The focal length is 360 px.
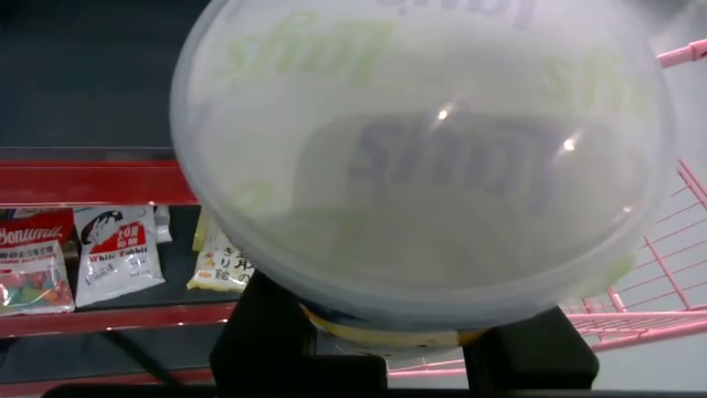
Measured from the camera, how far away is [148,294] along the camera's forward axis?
2.038ft

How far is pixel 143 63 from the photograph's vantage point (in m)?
0.33

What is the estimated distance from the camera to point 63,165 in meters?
0.26

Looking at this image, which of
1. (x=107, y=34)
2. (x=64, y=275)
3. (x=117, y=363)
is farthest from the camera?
(x=117, y=363)

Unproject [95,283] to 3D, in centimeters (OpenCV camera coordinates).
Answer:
(-42.5, 13.9, 60.6)

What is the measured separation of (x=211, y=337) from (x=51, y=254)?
0.48 meters

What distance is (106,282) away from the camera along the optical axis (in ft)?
1.99

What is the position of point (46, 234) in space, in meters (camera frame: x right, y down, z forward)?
(-0.512, 0.058, 0.612)

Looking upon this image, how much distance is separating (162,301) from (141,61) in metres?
0.44

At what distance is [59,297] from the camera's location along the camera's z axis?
1.960ft

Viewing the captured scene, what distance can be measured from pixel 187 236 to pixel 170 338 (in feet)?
1.47

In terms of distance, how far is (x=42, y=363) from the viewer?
35.64 inches

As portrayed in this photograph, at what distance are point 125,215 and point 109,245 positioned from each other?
58 millimetres

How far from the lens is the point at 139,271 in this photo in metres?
0.62

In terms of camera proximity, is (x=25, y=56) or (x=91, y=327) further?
(x=91, y=327)

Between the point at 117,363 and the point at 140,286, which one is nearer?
the point at 140,286

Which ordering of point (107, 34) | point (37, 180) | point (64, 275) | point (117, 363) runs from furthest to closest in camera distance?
point (117, 363) > point (64, 275) > point (107, 34) > point (37, 180)

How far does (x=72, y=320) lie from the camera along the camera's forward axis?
23.70 inches

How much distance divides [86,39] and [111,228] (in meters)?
0.39

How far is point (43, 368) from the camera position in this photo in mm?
902

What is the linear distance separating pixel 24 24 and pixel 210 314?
47.5 cm

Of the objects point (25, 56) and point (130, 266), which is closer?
point (25, 56)

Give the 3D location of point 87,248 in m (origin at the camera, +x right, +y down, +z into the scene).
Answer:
(-0.445, 0.081, 0.614)
